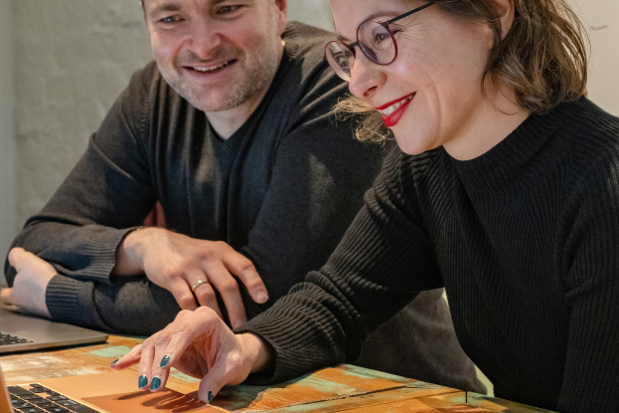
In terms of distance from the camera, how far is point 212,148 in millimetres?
1793

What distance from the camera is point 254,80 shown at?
1.73 meters

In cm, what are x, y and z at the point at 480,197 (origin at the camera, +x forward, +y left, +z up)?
(120, -21, 1)

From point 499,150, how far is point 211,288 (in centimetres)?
51

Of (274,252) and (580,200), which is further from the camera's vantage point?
(274,252)

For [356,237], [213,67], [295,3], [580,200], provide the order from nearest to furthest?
[580,200] < [356,237] < [213,67] < [295,3]

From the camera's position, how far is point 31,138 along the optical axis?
4.18 m

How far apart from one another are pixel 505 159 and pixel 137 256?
653 millimetres

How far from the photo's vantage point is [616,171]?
1.04 m

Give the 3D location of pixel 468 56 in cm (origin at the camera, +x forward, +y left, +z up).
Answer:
(115, -18, 17)

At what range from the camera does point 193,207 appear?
5.96ft

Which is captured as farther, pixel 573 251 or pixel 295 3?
pixel 295 3

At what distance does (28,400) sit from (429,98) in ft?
1.82

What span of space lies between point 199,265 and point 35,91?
2915 mm

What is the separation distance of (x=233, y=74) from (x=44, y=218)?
0.46m

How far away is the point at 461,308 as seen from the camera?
4.19ft

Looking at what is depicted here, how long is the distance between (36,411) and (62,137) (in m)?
3.20

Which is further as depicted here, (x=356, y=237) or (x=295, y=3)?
(x=295, y=3)

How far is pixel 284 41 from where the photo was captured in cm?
184

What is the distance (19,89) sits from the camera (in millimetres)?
4241

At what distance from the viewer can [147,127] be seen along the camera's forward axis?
186 cm

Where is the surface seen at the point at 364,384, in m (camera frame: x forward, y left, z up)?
(1.14, -0.06, -0.20)

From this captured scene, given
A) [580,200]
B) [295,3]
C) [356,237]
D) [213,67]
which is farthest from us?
[295,3]
